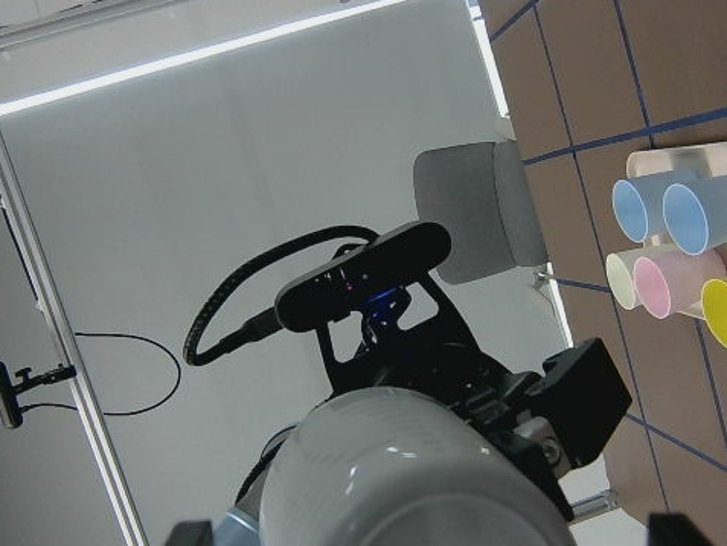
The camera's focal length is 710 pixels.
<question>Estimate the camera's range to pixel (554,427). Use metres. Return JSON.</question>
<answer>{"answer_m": 0.234}</answer>
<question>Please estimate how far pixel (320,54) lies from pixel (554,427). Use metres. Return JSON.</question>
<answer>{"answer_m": 1.787}</answer>
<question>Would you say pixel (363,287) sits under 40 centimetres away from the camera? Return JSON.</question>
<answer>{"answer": true}</answer>
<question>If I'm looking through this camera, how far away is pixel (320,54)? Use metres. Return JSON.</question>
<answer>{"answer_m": 1.895}</answer>
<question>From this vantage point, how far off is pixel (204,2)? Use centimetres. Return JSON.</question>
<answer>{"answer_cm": 151.0}</answer>
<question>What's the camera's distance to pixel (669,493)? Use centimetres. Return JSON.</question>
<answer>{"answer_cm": 118.4}</answer>
